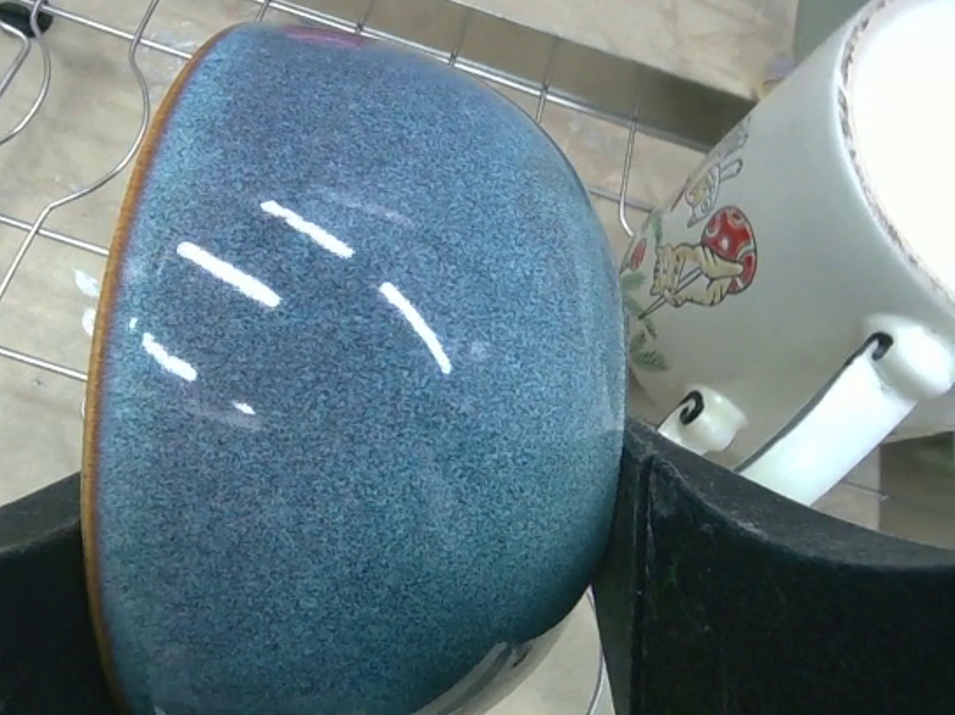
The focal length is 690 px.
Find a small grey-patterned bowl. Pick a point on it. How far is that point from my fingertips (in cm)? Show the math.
Where the fingertips would meet: at (400, 394), depth ≈ 15.0 cm
Small grey-patterned bowl: at (356, 395), depth ≈ 8.0 cm
Ahead = object depth - fingertip depth = 8.0 - 15.0 = -7.0 cm
Right of the fingertips ≈ -0.5 cm
Down from the fingertips ≈ -0.7 cm
Distance = √(ahead² + right² + down²) = √((-7.0)² + (-0.5)² + (-0.7)²) = 7.1 cm
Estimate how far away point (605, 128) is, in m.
0.325
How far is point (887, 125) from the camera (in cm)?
14.4
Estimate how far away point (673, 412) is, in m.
0.212
